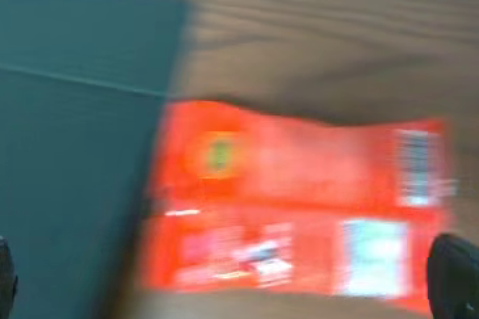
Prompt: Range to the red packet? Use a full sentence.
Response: The distance between the camera and the red packet comes out to 237 millimeters.

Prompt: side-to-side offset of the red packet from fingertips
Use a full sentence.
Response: The arm's lateral step to align the jaws with the red packet is 48 millimeters right.

